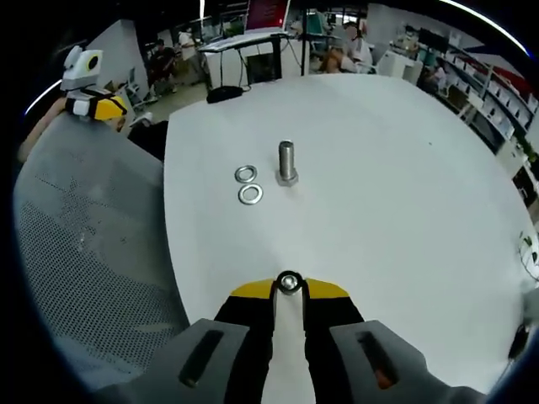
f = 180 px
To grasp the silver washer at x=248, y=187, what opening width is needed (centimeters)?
Around 3.4 centimeters across.

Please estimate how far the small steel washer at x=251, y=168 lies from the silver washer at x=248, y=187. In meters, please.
Roughly 0.037 meters.

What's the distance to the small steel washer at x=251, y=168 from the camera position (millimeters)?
About 279 millimeters from the camera.

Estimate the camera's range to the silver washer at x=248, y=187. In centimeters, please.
That's 25.8 centimeters.

